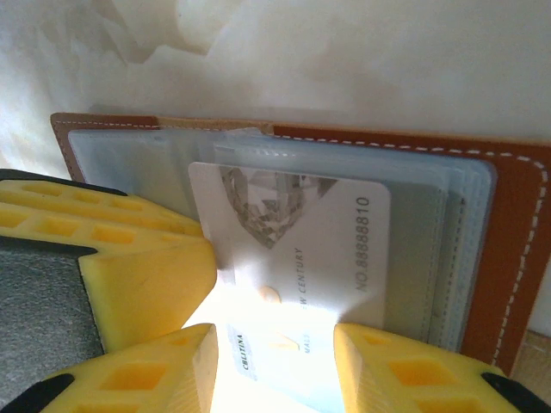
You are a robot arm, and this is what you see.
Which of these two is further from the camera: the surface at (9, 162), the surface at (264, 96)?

The surface at (9, 162)

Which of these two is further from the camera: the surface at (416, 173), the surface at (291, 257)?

The surface at (291, 257)

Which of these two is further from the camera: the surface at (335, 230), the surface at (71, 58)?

The surface at (71, 58)

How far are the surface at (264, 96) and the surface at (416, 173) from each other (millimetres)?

40 millimetres

